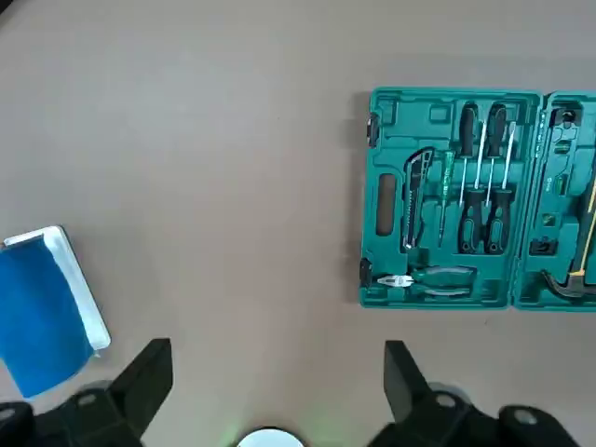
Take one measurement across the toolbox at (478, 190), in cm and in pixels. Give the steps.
Actual size ≈ 35.3 cm
Edge pixels: (477, 308), (480, 89)
Size in the image = sqrt((480 - 477)^2 + (308 - 89)^2) = 219 px
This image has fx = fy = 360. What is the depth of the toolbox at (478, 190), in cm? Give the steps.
Distance from the camera = focal length * actual size / size in the image = 360 * 35.3 / 219 = 58.0 cm
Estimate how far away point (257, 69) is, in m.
0.555
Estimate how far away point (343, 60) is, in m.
0.550
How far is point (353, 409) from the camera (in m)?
0.695
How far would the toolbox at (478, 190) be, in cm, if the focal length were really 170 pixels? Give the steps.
Distance from the camera = focal length * actual size / size in the image = 170 * 35.3 / 219 = 27.4 cm
